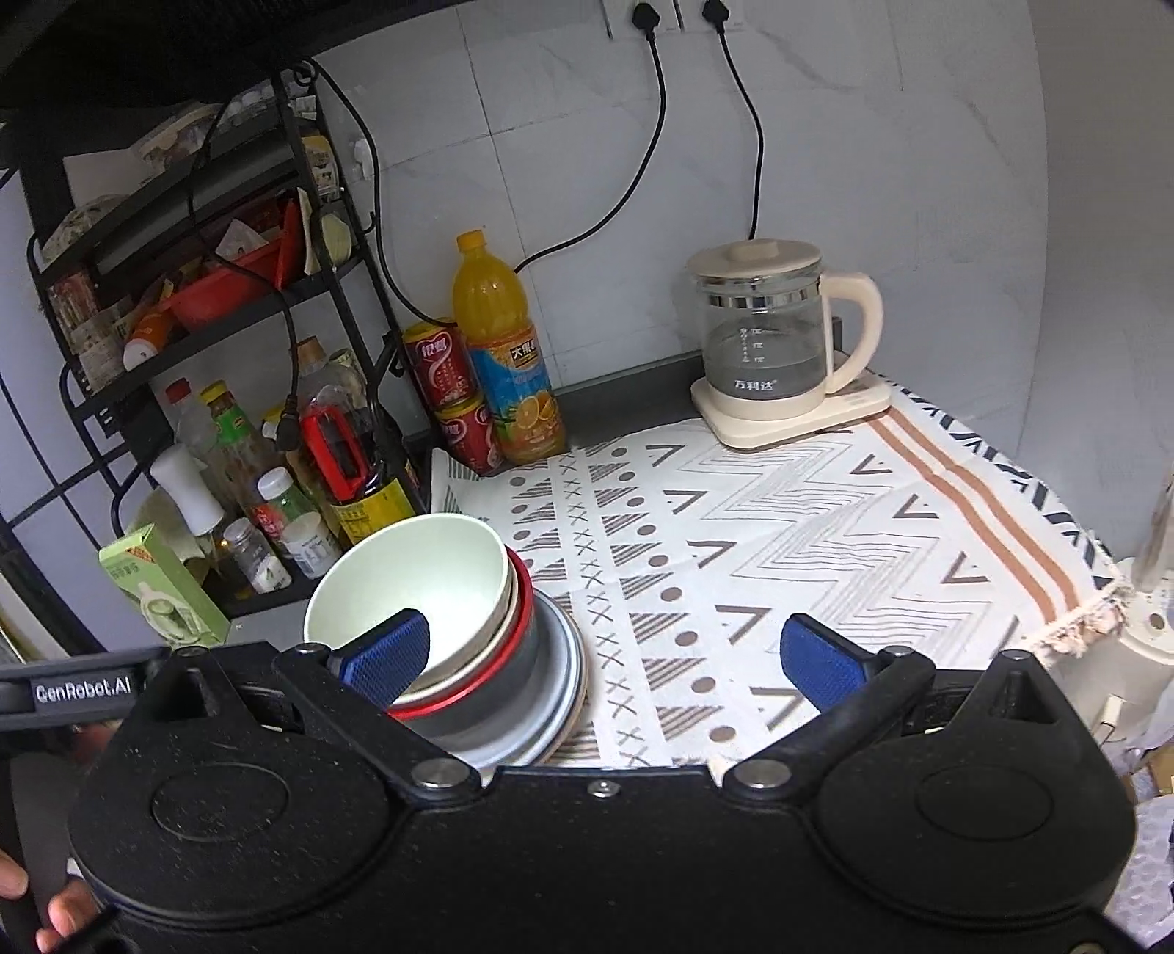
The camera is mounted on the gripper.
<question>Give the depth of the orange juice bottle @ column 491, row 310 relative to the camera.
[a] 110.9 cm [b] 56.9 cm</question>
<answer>[b]</answer>
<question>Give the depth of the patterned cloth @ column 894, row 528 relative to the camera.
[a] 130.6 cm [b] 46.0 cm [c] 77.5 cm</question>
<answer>[b]</answer>
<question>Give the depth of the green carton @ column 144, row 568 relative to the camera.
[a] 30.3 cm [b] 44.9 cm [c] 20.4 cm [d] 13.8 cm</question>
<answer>[b]</answer>
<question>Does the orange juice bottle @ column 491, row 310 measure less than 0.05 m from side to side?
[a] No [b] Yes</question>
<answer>[a]</answer>
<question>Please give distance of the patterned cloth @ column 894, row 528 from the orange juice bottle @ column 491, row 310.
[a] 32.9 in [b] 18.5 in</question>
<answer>[b]</answer>
